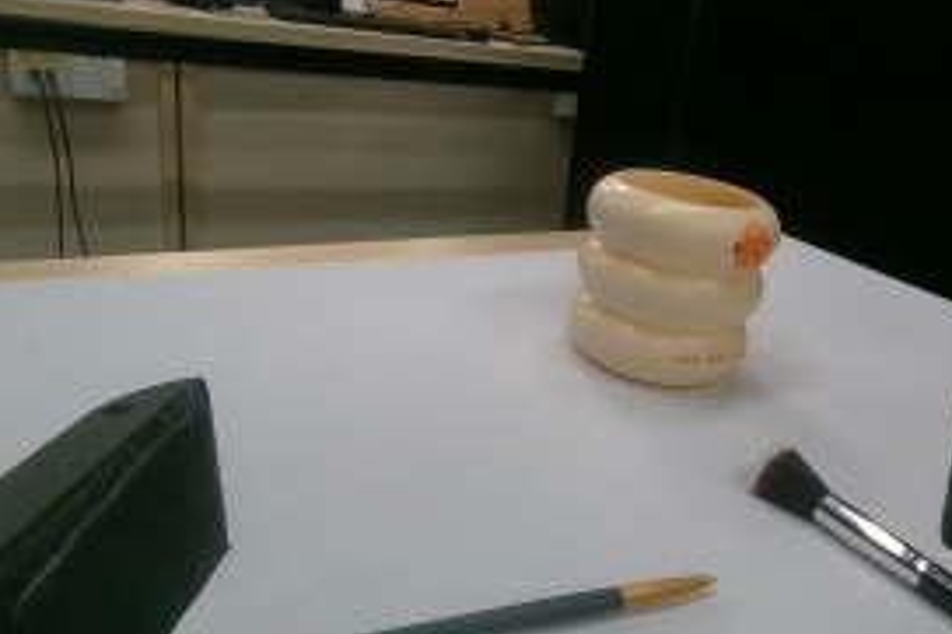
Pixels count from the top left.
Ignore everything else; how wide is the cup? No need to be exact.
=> around 0.10 metres
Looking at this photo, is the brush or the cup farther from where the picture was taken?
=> the cup
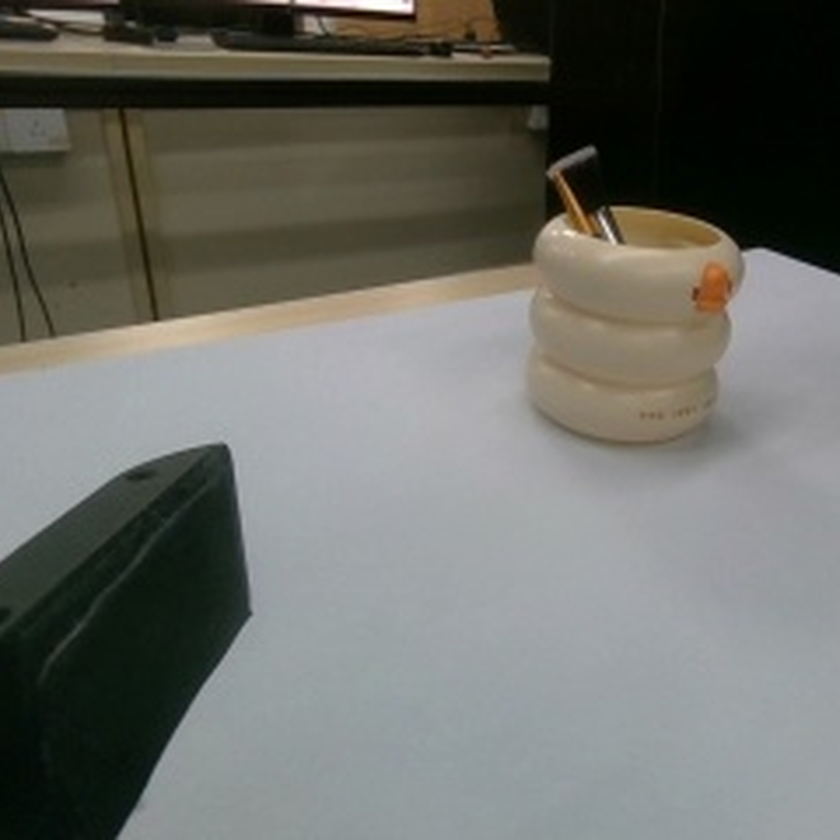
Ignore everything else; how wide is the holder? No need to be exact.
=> around 0.10 metres
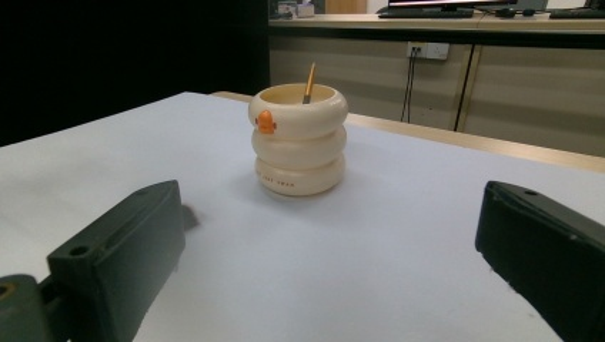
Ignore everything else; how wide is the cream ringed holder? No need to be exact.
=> around 0.10 metres
